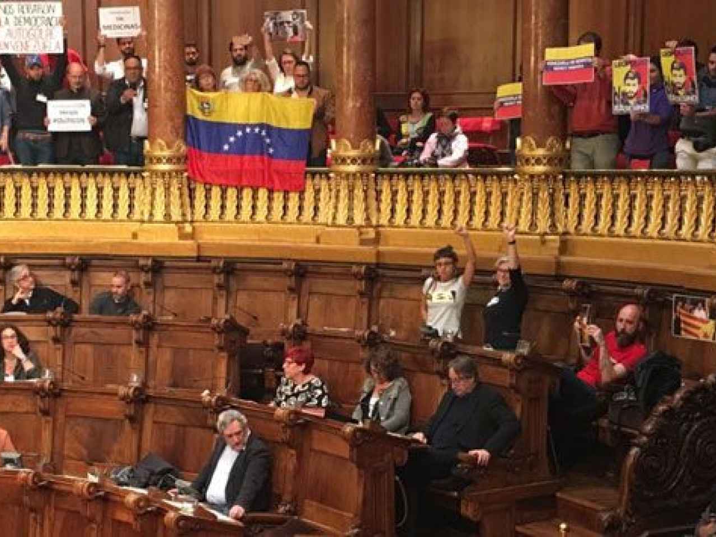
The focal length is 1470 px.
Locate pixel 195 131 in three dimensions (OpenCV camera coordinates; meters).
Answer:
(-1.33, -1.13, 12.06)

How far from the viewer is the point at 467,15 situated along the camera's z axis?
1416 cm

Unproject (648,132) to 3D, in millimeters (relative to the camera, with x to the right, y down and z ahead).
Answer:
(2007, -937, 10241)

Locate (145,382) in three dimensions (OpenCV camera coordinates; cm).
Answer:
(-135, 72, 933)

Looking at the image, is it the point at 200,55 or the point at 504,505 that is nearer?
the point at 504,505

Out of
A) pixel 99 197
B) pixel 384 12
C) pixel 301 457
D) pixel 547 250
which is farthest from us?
pixel 384 12

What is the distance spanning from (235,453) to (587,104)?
4.09 m

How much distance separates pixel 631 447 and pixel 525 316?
283 centimetres

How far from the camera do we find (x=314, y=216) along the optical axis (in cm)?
1181

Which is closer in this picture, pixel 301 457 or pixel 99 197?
pixel 301 457

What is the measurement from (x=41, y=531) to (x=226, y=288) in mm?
4143

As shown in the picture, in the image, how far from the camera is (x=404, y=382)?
27.6ft

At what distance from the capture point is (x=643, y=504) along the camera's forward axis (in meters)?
7.14

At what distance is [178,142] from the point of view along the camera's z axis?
12037 mm

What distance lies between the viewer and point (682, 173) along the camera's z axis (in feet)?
29.6

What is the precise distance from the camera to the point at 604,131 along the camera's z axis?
10.5m

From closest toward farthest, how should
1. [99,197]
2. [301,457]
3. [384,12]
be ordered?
[301,457] < [99,197] < [384,12]

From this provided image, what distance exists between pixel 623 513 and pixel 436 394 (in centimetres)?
179

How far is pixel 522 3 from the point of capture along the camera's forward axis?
13.6 m

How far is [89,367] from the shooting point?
1042cm

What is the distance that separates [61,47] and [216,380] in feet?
11.8

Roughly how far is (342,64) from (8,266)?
10.5 feet
